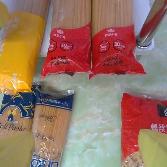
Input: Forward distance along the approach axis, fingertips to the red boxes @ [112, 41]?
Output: 5.4 inches ahead.
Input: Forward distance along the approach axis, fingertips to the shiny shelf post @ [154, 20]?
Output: 5.0 inches ahead.
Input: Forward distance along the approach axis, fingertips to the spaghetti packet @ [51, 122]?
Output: 5.2 inches ahead.
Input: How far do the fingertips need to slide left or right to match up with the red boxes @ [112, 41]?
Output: Roughly 1.6 inches to the right.
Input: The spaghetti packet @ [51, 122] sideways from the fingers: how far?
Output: 2.4 inches to the left, more or less.
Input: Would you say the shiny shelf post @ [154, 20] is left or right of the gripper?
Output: Hmm, right.
